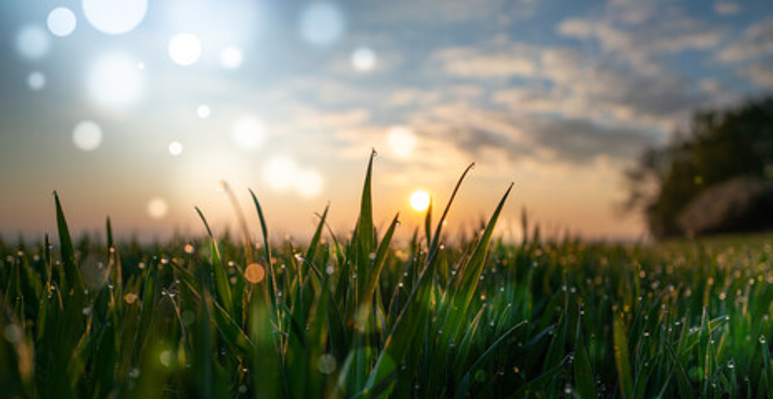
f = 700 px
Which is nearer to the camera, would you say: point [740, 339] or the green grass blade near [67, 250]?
The green grass blade near [67, 250] is closer.
